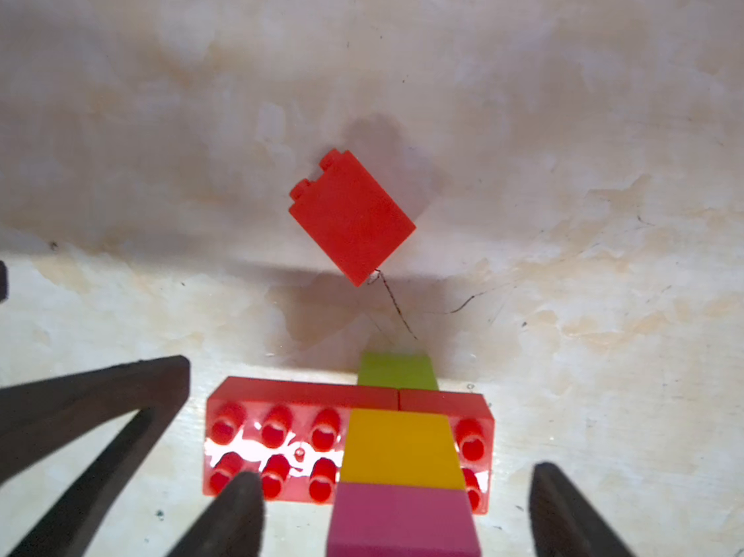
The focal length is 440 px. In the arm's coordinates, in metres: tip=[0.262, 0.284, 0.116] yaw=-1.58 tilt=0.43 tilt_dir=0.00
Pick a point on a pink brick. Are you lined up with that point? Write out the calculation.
Pink brick: pixel (398, 540)
Spot straight below the gripper: (399, 432)
Gap right in the image ≈ 0.000 m
Gap up in the image ≈ -0.006 m
Image right, in the arm's axes = (cos(yaw), sin(yaw)) = (cos(-1.58), sin(-1.58)) = (-0.009, -1.000)
Image up, in the arm's axes = (-sin(yaw), cos(yaw)) = (1.000, -0.009)
Move = gap right · image right + gap up · image up = 0.000 · (-0.009, -1.000) + (-0.006) · (1.000, -0.009) = (-0.006, 0.000) m
Goal = tip + move = (0.262, 0.284) + (-0.006, 0.000) = (0.256, 0.284) m
Length of the move = √((-0.006)² + 0.000²) = 0.006 m
Lined up (within 0.02 m)? 0.006 < 0.02, so yes
